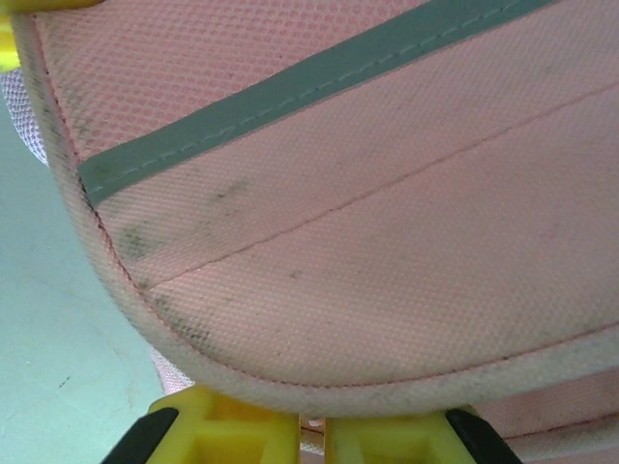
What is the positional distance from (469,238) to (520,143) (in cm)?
1.9

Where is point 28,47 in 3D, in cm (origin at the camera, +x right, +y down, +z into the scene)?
(-5.6, -3.7, 7.5)

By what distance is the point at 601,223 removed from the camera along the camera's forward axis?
0.061m

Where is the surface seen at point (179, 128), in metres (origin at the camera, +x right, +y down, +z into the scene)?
(-0.024, -0.019, 0.071)

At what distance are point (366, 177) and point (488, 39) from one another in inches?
1.36

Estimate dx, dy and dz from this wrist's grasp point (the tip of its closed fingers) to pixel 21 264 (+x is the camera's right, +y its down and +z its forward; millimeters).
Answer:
(-165, -15, 122)

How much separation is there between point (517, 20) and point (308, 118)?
42 mm

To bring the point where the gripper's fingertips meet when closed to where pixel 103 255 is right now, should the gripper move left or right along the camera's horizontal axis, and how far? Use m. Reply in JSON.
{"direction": "left", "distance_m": 0.037}

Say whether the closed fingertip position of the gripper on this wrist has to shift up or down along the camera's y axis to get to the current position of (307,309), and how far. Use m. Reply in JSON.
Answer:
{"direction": "up", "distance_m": 0.021}

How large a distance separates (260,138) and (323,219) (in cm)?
1.9

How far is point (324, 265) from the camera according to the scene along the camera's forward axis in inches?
2.56

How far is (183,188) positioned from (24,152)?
0.742ft

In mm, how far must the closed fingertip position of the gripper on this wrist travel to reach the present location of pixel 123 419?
145

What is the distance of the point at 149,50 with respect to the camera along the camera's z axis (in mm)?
75

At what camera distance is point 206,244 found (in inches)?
2.67

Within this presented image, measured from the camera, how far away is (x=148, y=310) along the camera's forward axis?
0.213 feet

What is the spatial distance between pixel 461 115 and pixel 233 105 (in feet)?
0.136

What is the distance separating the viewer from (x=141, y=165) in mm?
70

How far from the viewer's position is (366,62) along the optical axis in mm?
70

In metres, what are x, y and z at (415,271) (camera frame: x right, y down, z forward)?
(0.018, 0.007, 0.063)

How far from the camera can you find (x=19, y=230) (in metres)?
0.221

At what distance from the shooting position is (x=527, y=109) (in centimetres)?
6.6
